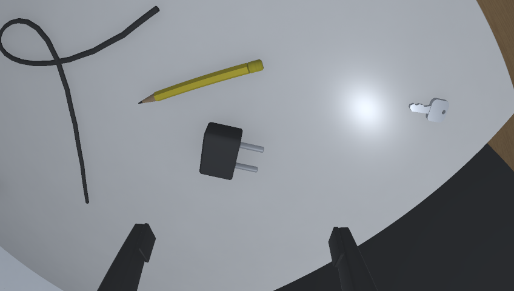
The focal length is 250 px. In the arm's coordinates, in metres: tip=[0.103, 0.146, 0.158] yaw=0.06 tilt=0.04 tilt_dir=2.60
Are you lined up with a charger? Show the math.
Charger: at (223, 151)
Going straight down, the gripper lands at: (249, 148)
Offset right in the image ≈ -0.016 m
Offset up in the image ≈ 0.011 m
Image right, in the arm's axes = (cos(yaw), sin(yaw)) = (cos(0.06), sin(0.06)) = (0.998, 0.060)
Image up, in the arm's axes = (-sin(yaw), cos(yaw)) = (-0.060, 0.998)
Move = offset right × image right + offset up × image up = -0.016 × (0.998, 0.060) + 0.011 × (-0.060, 0.998) = (-0.017, 0.010) m
Target = tip + move = (0.103, 0.146) + (-0.017, 0.010) = (0.086, 0.156) m
Distance to move = √((-0.017)² + 0.010²) = 0.01972 m
Lined up (within 0.02 m)? 0.01972 < 0.02, so yes
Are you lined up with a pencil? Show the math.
Pencil: at (205, 80)
Going straight down, the gripper lands at: (249, 148)
Offset right in the image ≈ -0.027 m
Offset up in the image ≈ 0.057 m
Image right, in the arm's axes = (cos(yaw), sin(yaw)) = (cos(0.06), sin(0.06)) = (0.998, 0.060)
Image up, in the arm's axes = (-sin(yaw), cos(yaw)) = (-0.060, 0.998)
Move = offset right × image right + offset up × image up = -0.027 × (0.998, 0.060) + 0.057 × (-0.060, 0.998) = (-0.030, 0.055) m
Target = tip + move = (0.103, 0.146) + (-0.030, 0.055) = (0.073, 0.201) m
Distance to move = √((-0.030)² + 0.055²) = 0.063 m
Lined up (within 0.02 m)? 0.063 ≥ 0.02, so no
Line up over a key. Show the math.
Key: at (432, 109)
Going straight down, the gripper lands at: (249, 148)
Offset right in the image ≈ 0.142 m
Offset up in the image ≈ 0.042 m
Image right, in the arm's axes = (cos(yaw), sin(yaw)) = (cos(0.06), sin(0.06)) = (0.998, 0.060)
Image up, in the arm's axes = (-sin(yaw), cos(yaw)) = (-0.060, 0.998)
Move = offset right × image right + offset up × image up = 0.142 × (0.998, 0.060) + 0.042 × (-0.060, 0.998) = (0.139, 0.050) m
Target = tip + move = (0.103, 0.146) + (0.139, 0.050) = (0.242, 0.196) m
Distance to move = √(0.139² + 0.050²) = 0.148 m
Already lined up (within 0.02 m)? 0.148 ≥ 0.02, so no
